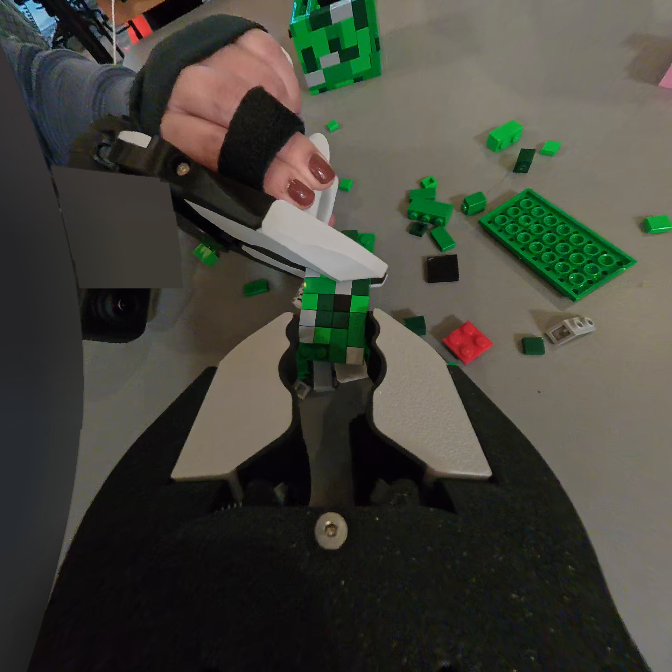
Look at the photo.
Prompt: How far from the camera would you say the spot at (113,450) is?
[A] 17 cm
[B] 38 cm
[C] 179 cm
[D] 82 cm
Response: [A] 17 cm

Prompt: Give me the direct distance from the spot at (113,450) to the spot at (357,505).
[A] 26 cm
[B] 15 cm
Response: [B] 15 cm

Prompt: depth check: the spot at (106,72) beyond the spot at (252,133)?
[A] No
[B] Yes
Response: [B] Yes

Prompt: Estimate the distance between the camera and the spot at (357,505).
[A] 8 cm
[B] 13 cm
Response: [B] 13 cm

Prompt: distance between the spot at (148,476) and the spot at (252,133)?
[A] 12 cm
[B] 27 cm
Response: [A] 12 cm

